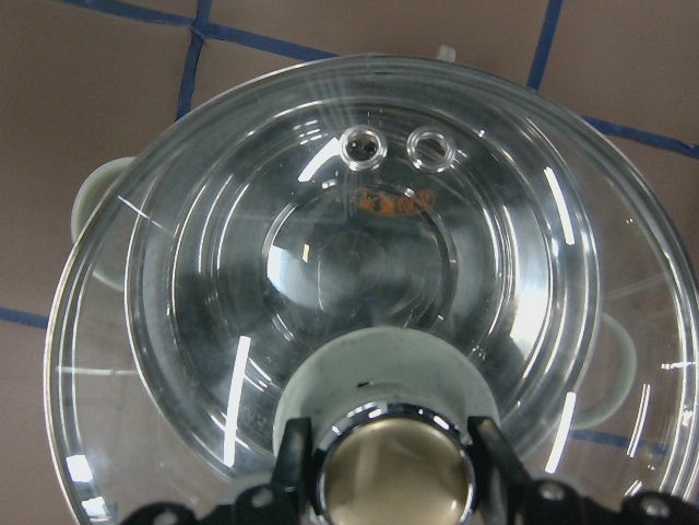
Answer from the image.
Guess how far the spot at x=42, y=30 is from the lens. [cm] Digits only.
35.2

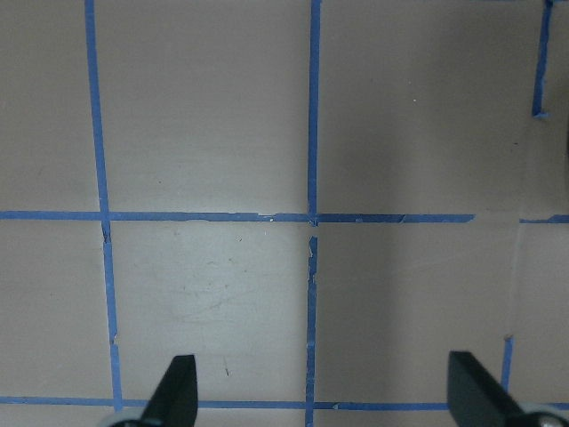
Guess how far the spot at x=359, y=374 is from the lens. [cm] Digits only.
50.3

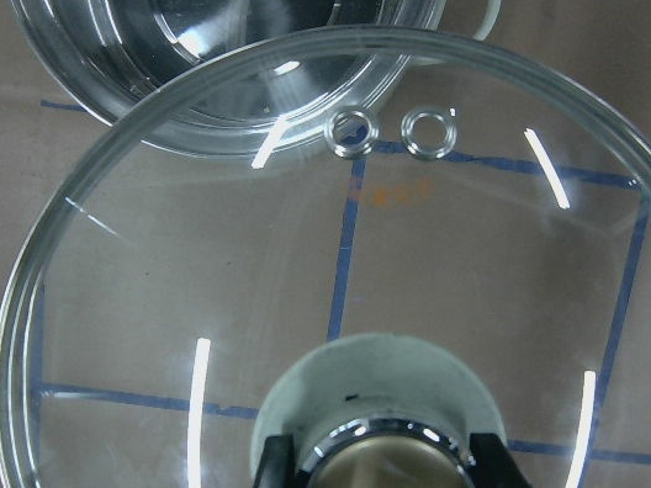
Guess how far the spot at x=323, y=381 is from the lens. [cm] Digits only.
15.2

